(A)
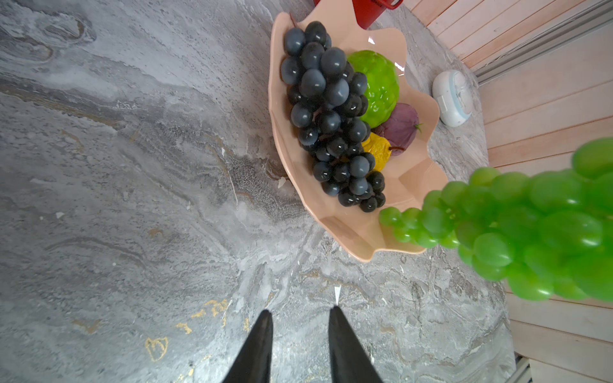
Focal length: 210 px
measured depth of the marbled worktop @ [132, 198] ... 15 cm
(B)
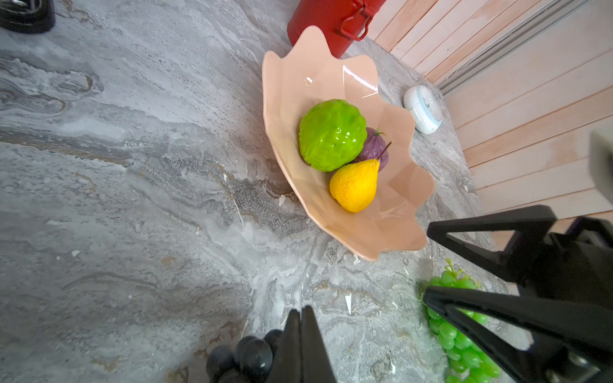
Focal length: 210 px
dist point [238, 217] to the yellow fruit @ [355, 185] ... 12 cm
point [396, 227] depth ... 26 cm
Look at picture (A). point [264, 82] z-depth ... 23 cm
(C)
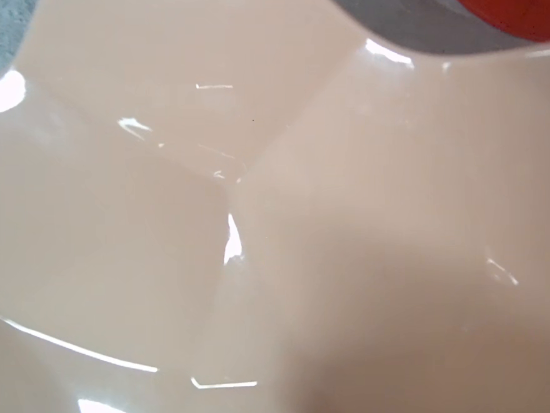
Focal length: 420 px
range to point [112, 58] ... 10 cm
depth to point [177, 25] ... 10 cm
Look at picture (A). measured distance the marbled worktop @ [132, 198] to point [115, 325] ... 8 cm
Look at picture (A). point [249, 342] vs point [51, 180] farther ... Point [51, 180]
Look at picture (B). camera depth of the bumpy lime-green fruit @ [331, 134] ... 21 cm
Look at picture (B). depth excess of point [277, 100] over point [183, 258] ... 4 cm
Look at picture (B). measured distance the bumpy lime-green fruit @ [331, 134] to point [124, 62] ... 19 cm
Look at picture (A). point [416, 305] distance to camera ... 32 cm
